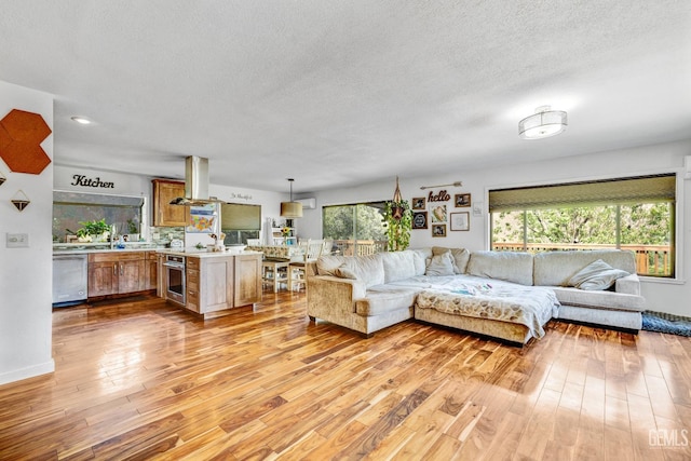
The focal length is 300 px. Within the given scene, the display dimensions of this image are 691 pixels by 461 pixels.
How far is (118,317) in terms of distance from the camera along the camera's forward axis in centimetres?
416

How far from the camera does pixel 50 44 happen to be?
6.16ft

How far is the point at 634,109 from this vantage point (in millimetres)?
2861

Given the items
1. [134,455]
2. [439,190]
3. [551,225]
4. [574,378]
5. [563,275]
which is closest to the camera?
[134,455]

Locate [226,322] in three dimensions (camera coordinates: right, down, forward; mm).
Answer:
(-1588, 1221, 3947)

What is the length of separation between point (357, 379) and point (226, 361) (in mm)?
1247

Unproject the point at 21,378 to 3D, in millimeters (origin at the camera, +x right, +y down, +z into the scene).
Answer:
(-2611, 1190, 2387)

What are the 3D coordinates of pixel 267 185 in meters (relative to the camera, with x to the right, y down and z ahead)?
(-1.95, -1.13, 7.38)

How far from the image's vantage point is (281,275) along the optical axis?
673cm

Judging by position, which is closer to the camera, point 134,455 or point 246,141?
point 134,455

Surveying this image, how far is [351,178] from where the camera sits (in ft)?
21.4

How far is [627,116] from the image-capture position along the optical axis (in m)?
3.02

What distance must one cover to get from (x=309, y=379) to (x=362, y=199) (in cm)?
542

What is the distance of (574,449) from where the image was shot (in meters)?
1.62

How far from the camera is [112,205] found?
227 inches

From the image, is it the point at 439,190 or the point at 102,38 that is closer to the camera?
the point at 102,38

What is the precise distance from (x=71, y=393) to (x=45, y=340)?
687 mm

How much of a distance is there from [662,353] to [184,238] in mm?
7737

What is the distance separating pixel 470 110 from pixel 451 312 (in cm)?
224

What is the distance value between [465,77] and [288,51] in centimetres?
134

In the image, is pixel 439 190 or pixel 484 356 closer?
pixel 484 356

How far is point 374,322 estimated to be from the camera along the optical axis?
11.2 feet

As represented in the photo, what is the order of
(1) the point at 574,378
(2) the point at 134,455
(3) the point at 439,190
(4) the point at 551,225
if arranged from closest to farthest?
(2) the point at 134,455 → (1) the point at 574,378 → (4) the point at 551,225 → (3) the point at 439,190
